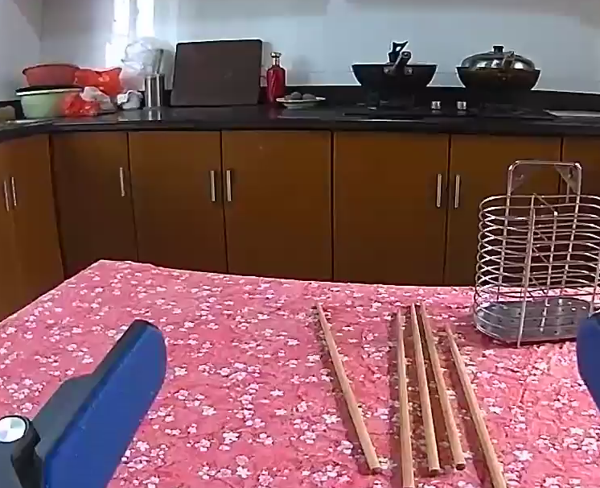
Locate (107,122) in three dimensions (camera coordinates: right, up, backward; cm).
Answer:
(-74.7, 43.6, -175.9)

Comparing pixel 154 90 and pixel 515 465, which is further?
pixel 154 90

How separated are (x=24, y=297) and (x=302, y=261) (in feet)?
3.61

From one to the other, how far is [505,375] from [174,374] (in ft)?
0.95

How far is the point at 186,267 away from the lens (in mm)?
1831

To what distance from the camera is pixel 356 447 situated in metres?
0.33

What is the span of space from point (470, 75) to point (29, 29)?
224.8 cm

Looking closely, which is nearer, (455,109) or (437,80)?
(455,109)

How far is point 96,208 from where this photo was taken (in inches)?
72.74

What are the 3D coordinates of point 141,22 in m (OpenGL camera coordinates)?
(-0.815, 1.047, -2.185)

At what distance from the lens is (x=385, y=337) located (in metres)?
0.49

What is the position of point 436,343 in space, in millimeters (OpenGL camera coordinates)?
(130, -99, -467)

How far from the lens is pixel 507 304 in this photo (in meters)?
0.50

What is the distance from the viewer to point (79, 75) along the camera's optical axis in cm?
210.5

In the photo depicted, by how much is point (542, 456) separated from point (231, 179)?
4.912 feet

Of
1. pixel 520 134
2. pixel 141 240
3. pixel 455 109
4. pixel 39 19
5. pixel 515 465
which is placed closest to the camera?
pixel 515 465

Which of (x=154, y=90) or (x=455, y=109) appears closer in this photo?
(x=455, y=109)

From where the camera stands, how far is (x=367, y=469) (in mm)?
308

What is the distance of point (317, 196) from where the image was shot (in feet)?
5.40

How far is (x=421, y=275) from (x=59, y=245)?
1465mm

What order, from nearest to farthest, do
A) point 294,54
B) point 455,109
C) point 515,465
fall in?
1. point 515,465
2. point 455,109
3. point 294,54

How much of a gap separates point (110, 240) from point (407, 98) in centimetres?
126.6

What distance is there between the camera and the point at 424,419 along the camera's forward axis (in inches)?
13.78
